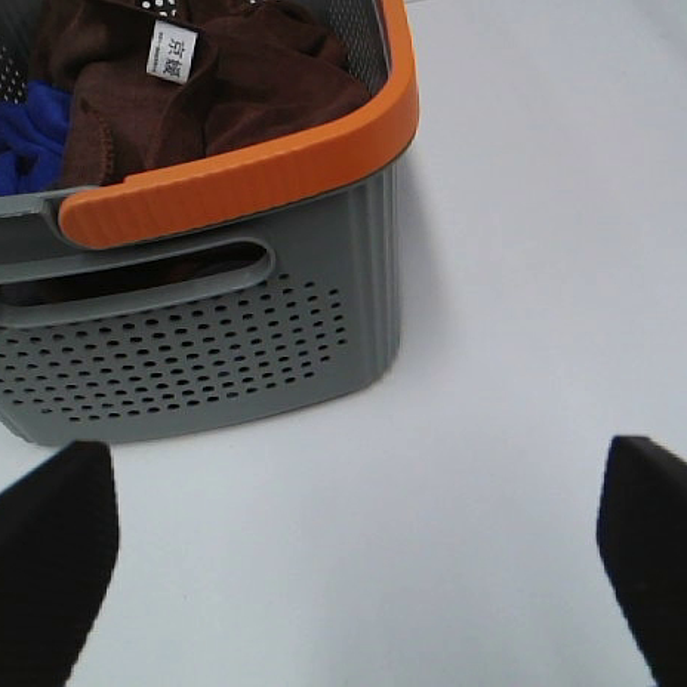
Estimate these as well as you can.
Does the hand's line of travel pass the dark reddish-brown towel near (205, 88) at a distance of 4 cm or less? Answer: no
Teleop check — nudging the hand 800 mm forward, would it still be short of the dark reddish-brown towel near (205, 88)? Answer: no
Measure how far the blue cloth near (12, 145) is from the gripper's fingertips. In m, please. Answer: 0.425
